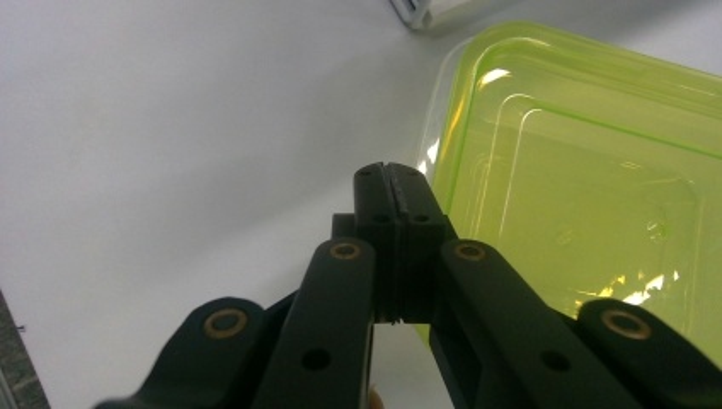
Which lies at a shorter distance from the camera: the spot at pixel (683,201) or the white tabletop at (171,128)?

Closer: the white tabletop at (171,128)

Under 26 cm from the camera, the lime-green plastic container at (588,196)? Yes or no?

yes

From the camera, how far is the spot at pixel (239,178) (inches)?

6 in or so.

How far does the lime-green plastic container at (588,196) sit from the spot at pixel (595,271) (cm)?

approx 3 cm

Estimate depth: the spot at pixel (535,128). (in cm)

The depth is 17 cm.

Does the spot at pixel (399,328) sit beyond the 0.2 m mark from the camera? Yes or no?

no

